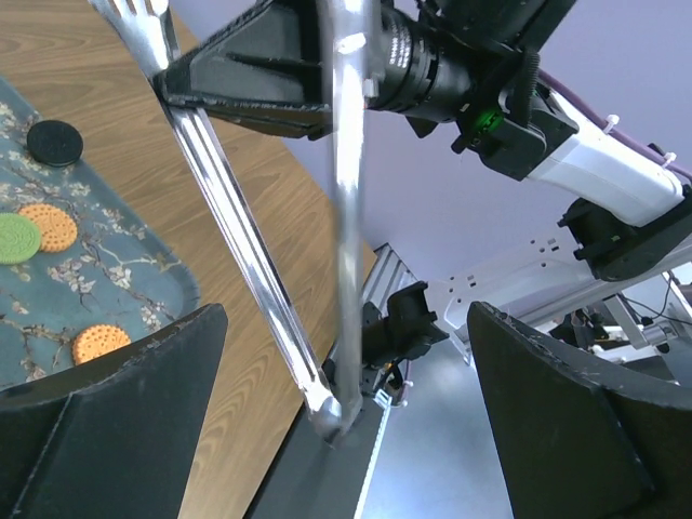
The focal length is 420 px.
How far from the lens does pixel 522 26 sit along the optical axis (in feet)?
0.819

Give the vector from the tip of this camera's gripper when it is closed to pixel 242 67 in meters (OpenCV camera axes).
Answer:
(-0.048, -0.109, 0.048)

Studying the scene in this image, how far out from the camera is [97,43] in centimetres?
56.7

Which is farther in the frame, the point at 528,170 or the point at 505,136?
the point at 528,170

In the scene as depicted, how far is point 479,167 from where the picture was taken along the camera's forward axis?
2.599 ft

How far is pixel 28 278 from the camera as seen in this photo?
35.5cm

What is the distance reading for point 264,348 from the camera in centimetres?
52.2

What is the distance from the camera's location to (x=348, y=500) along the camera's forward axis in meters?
0.496

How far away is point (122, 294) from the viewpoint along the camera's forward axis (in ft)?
1.354

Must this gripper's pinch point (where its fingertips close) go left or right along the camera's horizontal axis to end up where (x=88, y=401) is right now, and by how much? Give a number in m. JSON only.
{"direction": "left", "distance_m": 0.045}

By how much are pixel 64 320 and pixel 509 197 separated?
72.9cm

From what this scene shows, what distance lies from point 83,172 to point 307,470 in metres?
0.405

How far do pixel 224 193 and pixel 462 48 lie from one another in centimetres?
18.5

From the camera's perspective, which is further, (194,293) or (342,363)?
(194,293)

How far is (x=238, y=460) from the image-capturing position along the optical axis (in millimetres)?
424

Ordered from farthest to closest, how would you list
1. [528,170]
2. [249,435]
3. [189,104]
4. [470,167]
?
[470,167]
[249,435]
[528,170]
[189,104]

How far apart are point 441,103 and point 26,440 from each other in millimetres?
275

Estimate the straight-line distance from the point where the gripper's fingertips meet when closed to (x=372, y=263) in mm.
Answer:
702

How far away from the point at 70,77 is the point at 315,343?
453 mm

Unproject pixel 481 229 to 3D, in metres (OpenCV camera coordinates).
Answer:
(0.267, -0.067, 0.854)

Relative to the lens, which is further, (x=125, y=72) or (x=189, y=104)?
(x=125, y=72)

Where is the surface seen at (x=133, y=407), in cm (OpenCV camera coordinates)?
(-4.6, 3.1, 8.9)

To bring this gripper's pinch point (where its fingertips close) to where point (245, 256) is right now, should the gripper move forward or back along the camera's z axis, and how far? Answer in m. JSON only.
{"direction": "forward", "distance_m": 0.040}

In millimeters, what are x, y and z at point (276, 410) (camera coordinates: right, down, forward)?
(-85, 172, 489)

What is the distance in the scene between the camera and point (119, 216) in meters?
0.450

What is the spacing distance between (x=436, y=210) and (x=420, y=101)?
1.983 ft

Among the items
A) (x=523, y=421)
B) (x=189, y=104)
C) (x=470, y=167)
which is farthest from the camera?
(x=470, y=167)
